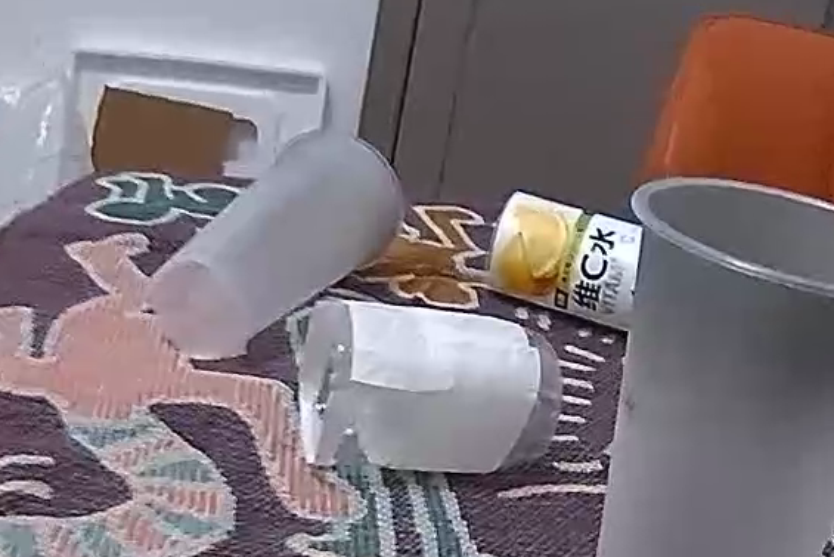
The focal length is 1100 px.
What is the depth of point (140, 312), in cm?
53.1
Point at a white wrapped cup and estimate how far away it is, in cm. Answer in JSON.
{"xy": [425, 380], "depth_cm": 42.0}
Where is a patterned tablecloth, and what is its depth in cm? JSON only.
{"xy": [205, 544], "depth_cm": 38.0}
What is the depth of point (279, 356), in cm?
51.2
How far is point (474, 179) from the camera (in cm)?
193.2
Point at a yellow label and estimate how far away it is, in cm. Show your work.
Position in the image: (564, 279)
Opposite edges: (552, 306), (579, 210)
Apparent span = √((579 − 552)² + (306 − 210)²) = 100 px
Real span ≈ 5.5 cm
Depth = focal length × real span ÷ apparent span = 1100 × 5.5 ÷ 100 = 60.5 cm
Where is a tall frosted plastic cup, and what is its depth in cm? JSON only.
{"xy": [744, 483], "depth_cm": 25.9}
